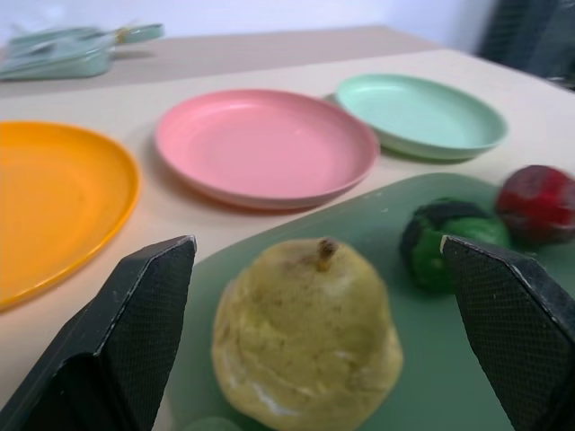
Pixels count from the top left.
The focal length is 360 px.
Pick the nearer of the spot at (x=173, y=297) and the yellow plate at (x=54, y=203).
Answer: The spot at (x=173, y=297).
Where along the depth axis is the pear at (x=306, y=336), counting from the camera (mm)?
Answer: Approximately 111 millimeters.
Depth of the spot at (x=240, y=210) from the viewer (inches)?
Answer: Approximately 10 inches.
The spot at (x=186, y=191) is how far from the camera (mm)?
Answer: Approximately 274 millimeters.
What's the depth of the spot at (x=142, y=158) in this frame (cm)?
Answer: Approximately 30 centimeters.
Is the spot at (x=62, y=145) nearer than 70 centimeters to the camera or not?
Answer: Yep.
